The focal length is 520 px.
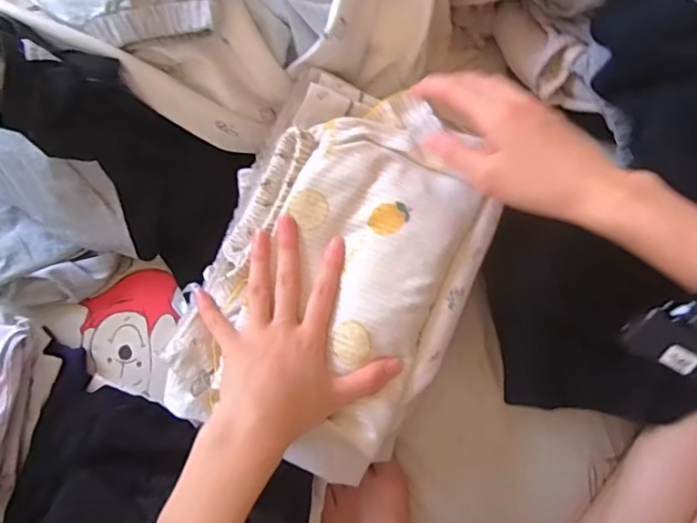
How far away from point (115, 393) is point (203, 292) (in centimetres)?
13.4

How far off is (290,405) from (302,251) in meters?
0.123

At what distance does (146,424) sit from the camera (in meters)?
0.431

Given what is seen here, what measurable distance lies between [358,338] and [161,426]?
0.631 ft

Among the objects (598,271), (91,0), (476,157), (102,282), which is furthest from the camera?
(102,282)

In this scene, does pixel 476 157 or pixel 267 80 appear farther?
pixel 267 80

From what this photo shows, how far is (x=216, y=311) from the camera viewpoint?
39.9cm

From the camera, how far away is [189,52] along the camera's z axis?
412 mm

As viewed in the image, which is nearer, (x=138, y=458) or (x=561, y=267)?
(x=138, y=458)

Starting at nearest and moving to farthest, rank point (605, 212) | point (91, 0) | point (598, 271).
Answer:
point (605, 212) → point (91, 0) → point (598, 271)

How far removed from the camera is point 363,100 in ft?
1.437

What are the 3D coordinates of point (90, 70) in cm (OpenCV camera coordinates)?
(-19.0, -14.0, 38.2)

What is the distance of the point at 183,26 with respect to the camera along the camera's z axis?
0.391 meters

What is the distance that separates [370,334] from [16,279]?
328 millimetres

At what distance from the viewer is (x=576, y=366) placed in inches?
18.00

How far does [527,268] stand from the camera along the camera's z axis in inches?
18.44

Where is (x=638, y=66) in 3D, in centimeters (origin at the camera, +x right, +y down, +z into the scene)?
(23.8, -16.1, 42.7)

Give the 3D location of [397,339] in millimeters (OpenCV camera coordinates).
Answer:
(37, 58, 389)

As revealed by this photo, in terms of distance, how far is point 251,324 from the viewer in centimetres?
38.5

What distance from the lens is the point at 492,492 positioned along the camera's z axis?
1.601ft

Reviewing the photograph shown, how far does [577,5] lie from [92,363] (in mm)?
557

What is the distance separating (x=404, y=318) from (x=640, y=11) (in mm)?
324

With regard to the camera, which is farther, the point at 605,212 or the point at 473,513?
the point at 473,513
